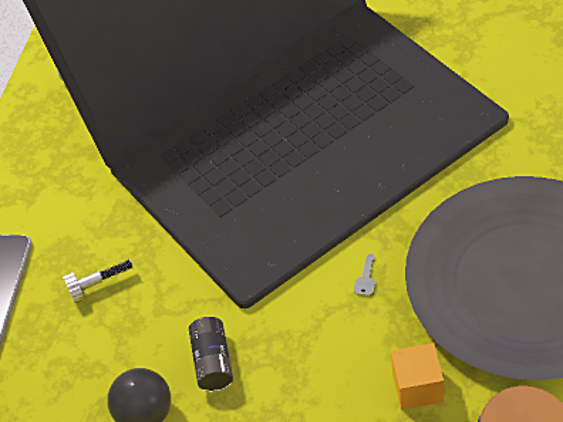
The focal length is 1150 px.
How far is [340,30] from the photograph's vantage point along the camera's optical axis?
4.292 ft

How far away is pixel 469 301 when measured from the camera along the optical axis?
42.33 inches

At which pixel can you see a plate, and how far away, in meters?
(531,277), 1.084 meters

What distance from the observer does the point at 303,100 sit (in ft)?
4.09

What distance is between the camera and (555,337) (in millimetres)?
1041

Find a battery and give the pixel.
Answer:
(211,354)

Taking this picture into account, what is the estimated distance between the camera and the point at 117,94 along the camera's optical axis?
1.20 meters

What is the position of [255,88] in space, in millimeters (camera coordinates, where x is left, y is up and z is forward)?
(29, 134, 1266)

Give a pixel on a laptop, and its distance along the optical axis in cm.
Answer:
(248, 80), 127.6 cm

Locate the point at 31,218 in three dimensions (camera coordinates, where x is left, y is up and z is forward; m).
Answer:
(0.260, -0.008, 1.204)

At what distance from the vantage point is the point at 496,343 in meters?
1.04

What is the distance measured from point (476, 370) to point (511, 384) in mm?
33

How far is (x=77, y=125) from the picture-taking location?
127.8cm

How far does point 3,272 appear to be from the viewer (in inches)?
45.42
